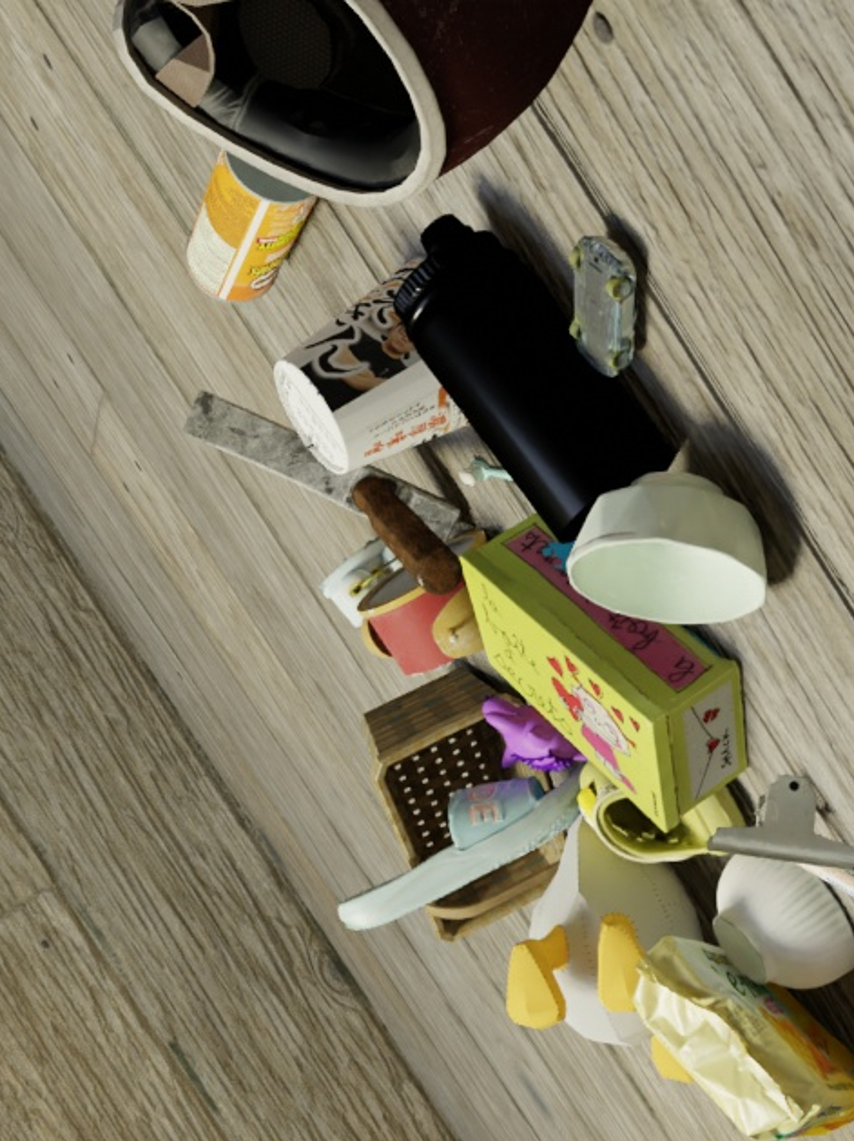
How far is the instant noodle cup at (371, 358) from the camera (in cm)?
113.8
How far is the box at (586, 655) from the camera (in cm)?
116.6
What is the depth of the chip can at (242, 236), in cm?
123.3
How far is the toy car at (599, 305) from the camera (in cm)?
93.6
